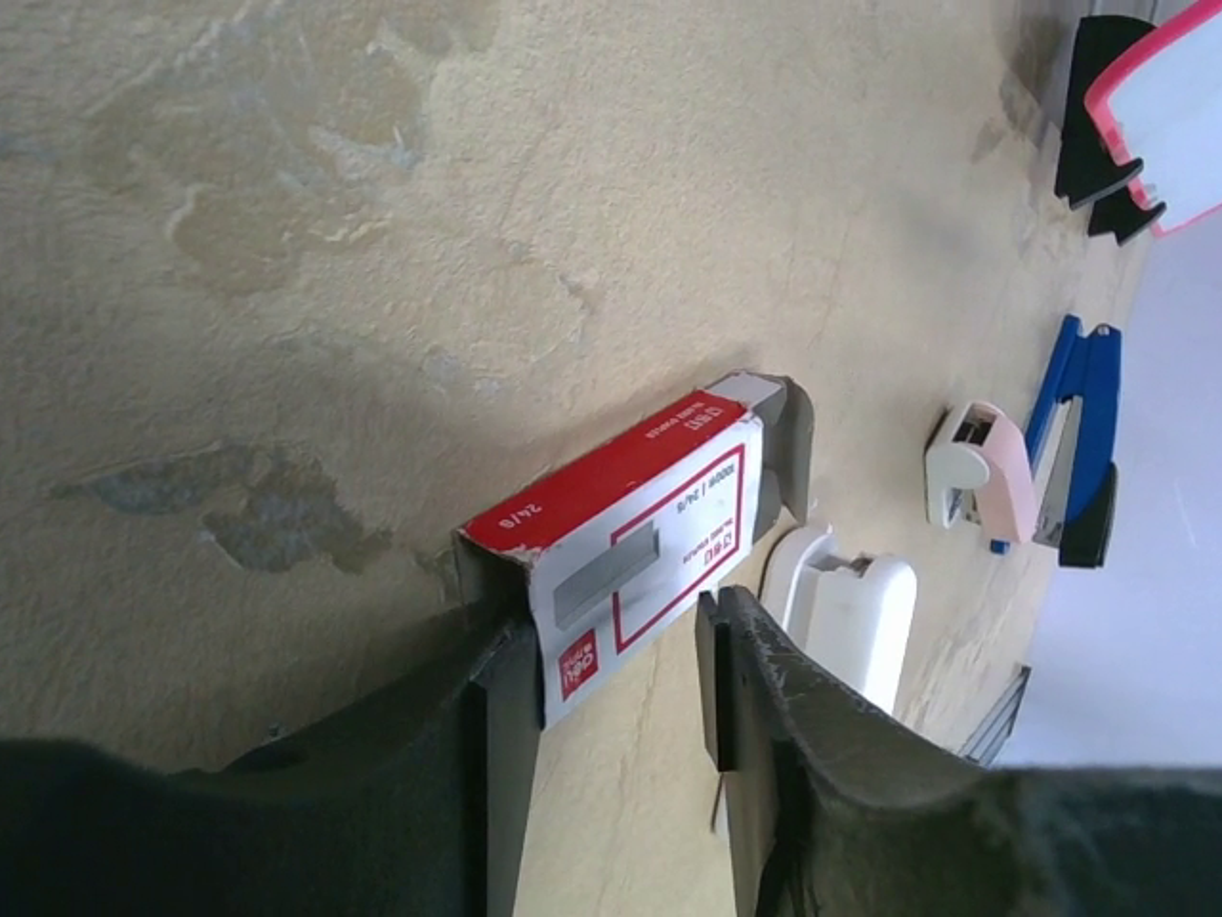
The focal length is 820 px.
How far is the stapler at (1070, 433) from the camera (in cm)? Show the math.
True size: about 15.2 cm
Edges: (1066, 565), (1075, 317)
Size in pixels = sqrt((1075 - 1066)^2 + (565 - 317)^2) = 248 px
Depth = focal length * true size / size in pixels = 820 * 15.2 / 248 = 50.3 cm
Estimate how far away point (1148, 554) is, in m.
0.761
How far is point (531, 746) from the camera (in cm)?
13.1
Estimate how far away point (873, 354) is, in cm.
25.8
